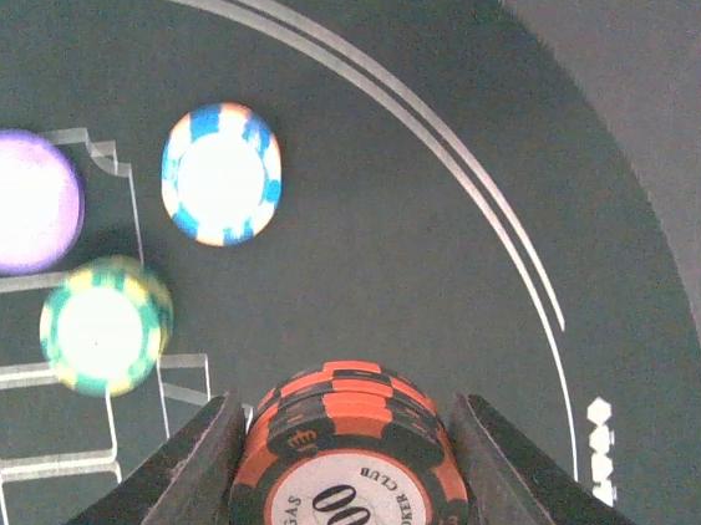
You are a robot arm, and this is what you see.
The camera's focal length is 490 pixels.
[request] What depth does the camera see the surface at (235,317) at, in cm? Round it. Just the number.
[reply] 18
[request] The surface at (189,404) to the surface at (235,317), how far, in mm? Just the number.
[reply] 37
